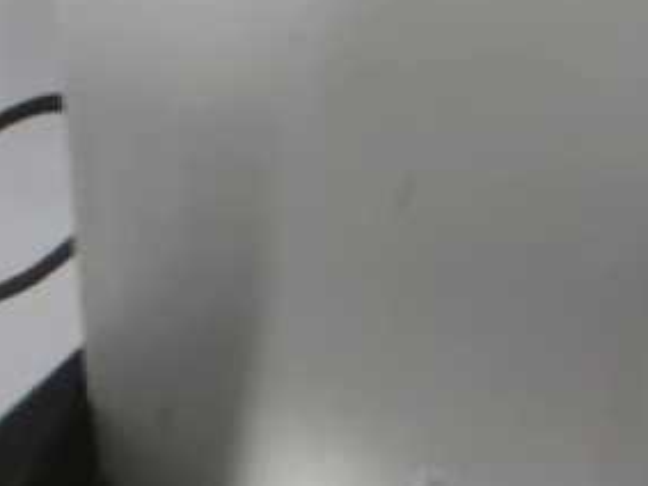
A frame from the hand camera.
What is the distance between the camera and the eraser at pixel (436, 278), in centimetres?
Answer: 9.3
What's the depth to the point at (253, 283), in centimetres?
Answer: 9.5
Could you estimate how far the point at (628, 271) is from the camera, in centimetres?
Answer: 9.2
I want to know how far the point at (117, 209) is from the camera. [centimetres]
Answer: 9.5
